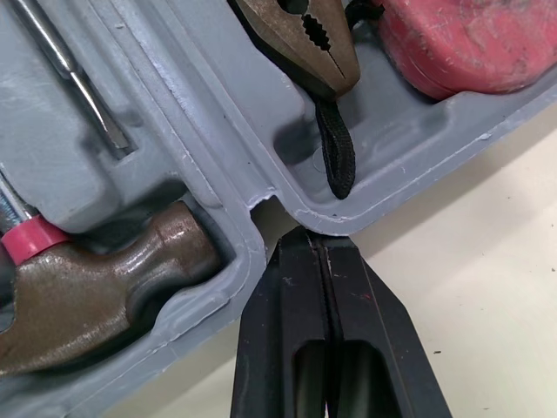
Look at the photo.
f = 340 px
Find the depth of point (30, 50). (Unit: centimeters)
about 8.1cm

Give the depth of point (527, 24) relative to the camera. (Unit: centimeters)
about 8.3cm

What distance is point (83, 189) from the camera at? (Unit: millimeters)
about 81mm

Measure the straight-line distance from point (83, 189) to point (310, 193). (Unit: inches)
about 2.2in

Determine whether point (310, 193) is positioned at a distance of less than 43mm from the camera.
no

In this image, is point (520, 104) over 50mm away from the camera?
yes

